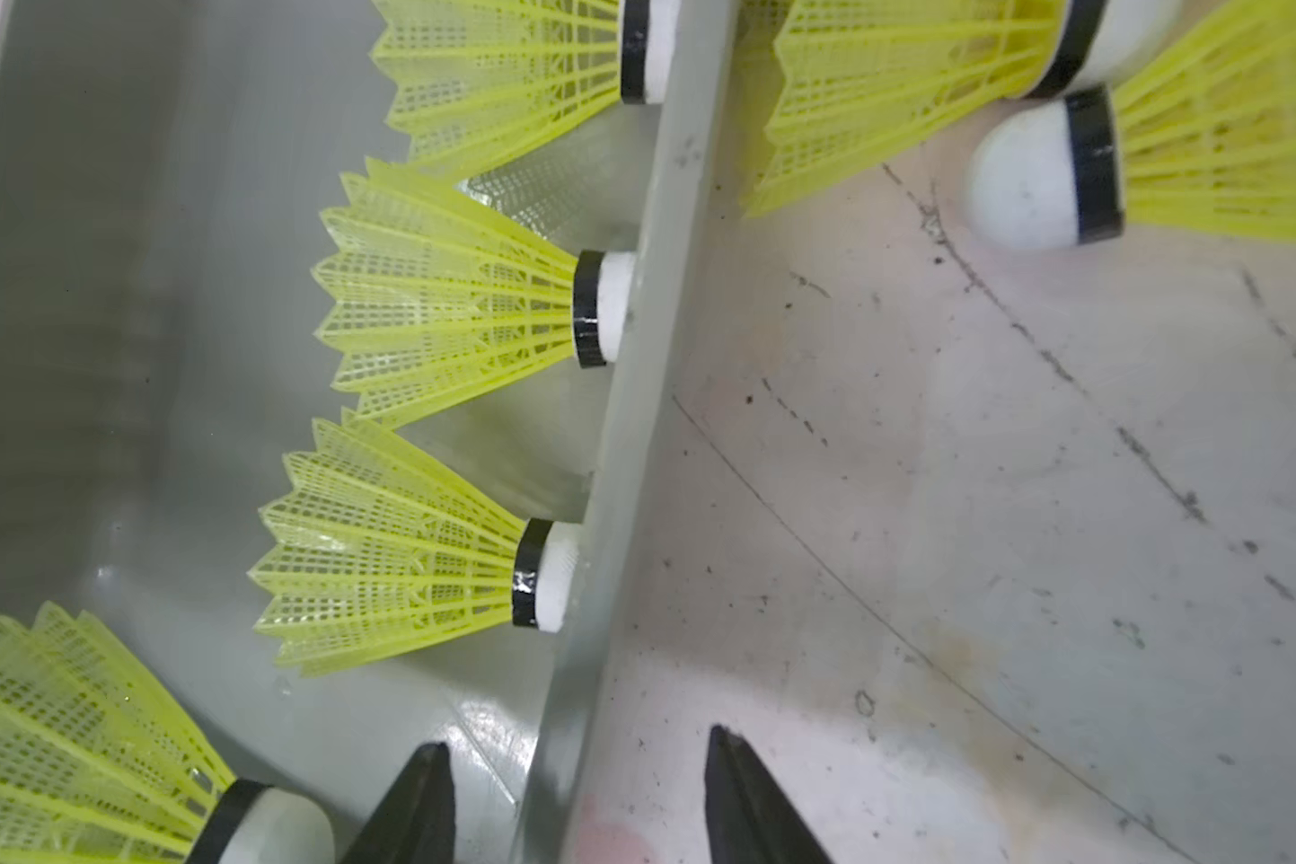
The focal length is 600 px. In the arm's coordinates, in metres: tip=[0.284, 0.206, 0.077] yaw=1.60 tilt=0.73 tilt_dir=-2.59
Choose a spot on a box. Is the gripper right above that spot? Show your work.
Box: pixel (650, 322)
Where the gripper would land: (580, 770)
Error right in the picture ≈ 0.014 m
Error up in the picture ≈ 0.067 m
Picture right, in the arm's axes = (cos(yaw), sin(yaw)) = (cos(1.60), sin(1.60)) = (-0.029, 1.000)
Picture up, in the arm's axes = (-sin(yaw), cos(yaw)) = (-1.000, -0.029)
Move = error right · picture right + error up · picture up = 0.014 · (-0.029, 1.000) + 0.067 · (-1.000, -0.029) = (-0.067, 0.012) m
Goal = tip + move = (0.284, 0.206) + (-0.067, 0.012) = (0.217, 0.218) m
Length of the move = √((-0.067)² + 0.012²) = 0.068 m
Lined up (within 0.02 m)? 0.068 ≥ 0.02, so no
